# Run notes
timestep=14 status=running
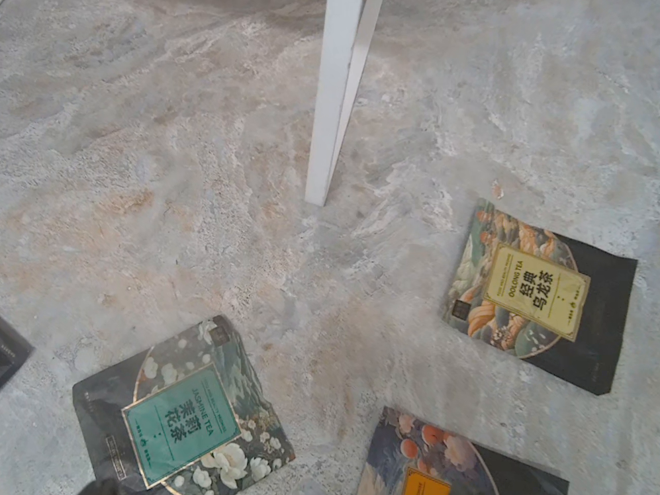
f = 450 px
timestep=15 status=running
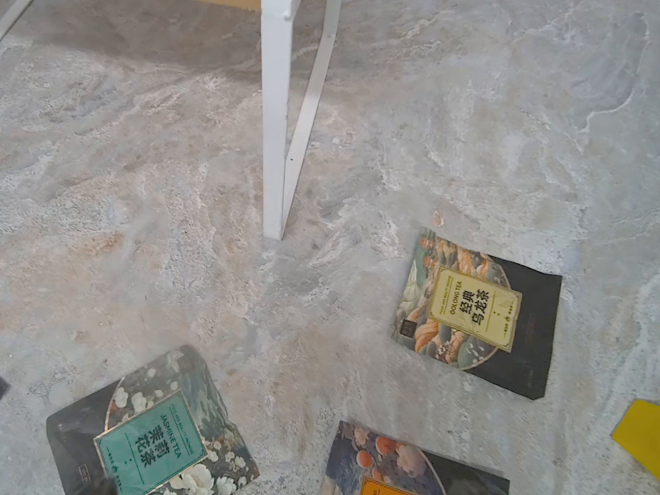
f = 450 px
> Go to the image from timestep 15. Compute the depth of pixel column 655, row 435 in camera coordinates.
25.4 centimeters
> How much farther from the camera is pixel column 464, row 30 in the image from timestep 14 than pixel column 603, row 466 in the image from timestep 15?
9.2 centimeters
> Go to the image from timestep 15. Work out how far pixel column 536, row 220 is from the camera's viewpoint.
32.6 centimeters
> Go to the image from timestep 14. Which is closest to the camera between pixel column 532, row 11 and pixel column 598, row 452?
pixel column 598, row 452
